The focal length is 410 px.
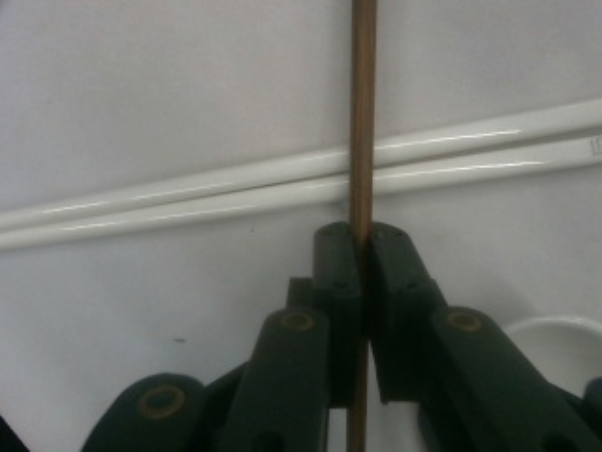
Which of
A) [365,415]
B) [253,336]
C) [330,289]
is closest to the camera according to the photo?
[330,289]

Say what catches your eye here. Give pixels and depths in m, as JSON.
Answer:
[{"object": "thin brown chopstick", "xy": [362, 113], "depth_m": 0.105}]

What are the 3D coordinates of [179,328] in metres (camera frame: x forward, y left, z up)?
(0.117, 0.034, -0.029)

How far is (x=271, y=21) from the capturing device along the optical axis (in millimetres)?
107

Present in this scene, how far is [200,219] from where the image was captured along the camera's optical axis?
4.45 inches

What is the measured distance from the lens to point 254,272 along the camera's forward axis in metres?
0.114

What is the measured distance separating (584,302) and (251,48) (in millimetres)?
115

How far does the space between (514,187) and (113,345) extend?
0.120m

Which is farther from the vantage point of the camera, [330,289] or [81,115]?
[81,115]

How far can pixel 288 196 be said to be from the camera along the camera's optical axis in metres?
0.111

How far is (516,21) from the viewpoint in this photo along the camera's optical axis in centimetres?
10.4

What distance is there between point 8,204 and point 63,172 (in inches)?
0.71

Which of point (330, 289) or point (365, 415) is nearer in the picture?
point (330, 289)

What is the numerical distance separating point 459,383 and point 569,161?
0.268 feet

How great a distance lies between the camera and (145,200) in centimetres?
11.3

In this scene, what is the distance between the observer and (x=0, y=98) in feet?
0.370

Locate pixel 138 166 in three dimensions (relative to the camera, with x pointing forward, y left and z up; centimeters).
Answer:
(11.3, 4.4, 1.6)

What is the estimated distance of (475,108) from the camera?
107 mm
